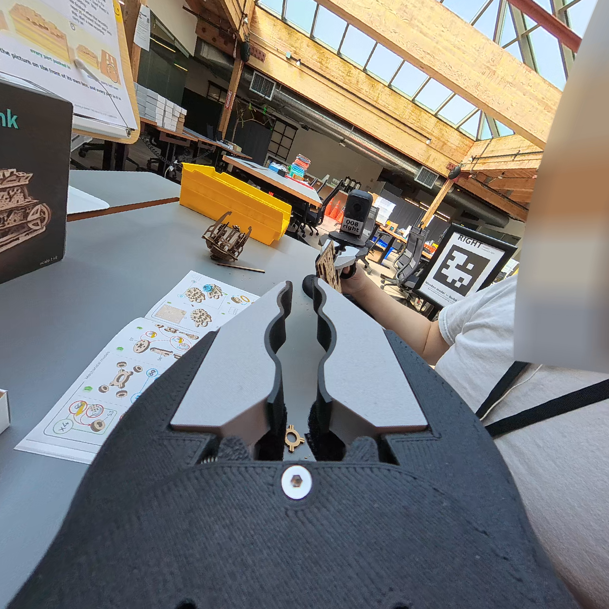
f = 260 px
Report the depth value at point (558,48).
Approximately 3.868 m.
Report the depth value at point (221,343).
Approximately 0.090 m.
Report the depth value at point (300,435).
Approximately 0.251 m.
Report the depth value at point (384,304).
Approximately 0.560 m.
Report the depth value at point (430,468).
Approximately 0.056 m.
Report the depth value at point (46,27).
Approximately 0.306 m.
